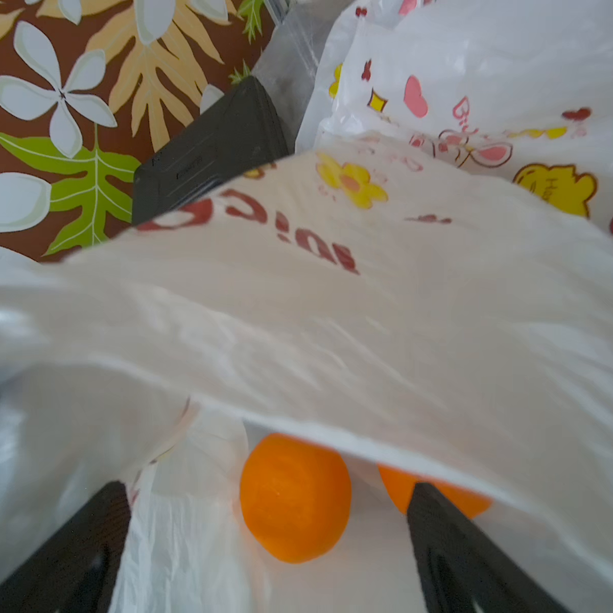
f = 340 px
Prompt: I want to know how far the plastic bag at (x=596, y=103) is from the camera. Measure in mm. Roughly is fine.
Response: 217 millimeters

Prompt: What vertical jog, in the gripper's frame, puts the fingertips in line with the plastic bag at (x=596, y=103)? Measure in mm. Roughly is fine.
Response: Up: 98 millimeters

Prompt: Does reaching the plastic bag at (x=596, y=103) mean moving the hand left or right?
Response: Right

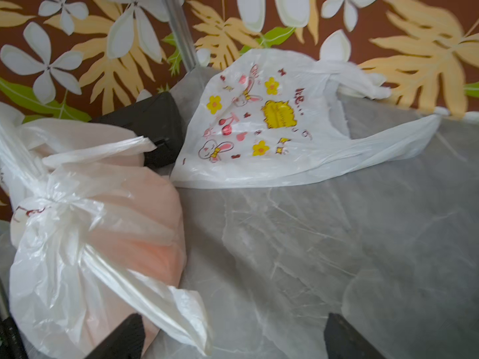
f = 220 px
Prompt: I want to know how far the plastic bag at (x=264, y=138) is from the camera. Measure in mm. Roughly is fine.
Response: 465 millimeters

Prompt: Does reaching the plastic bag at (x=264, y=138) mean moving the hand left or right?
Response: Right

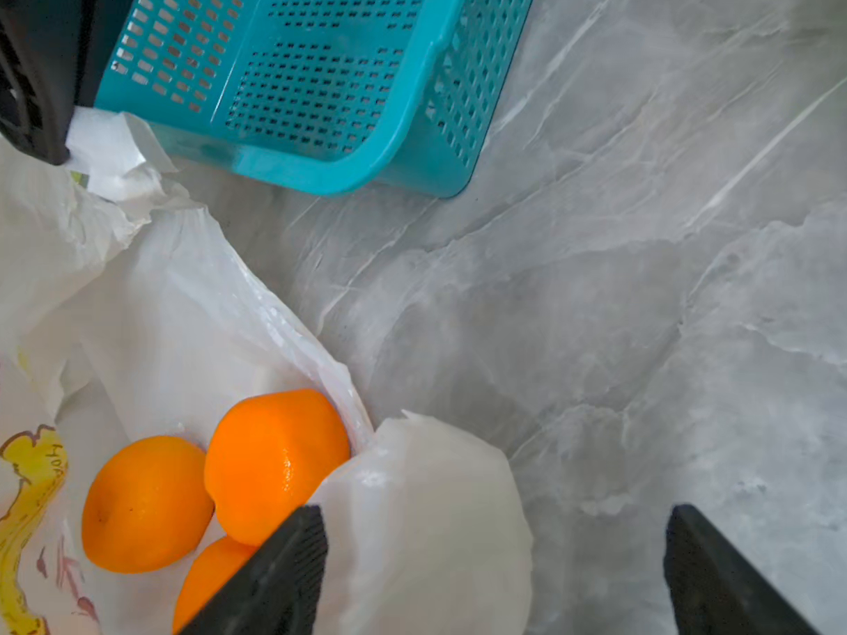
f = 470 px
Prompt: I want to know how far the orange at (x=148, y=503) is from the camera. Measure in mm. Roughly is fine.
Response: 277 millimeters

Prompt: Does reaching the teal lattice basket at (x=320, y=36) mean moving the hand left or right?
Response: Left

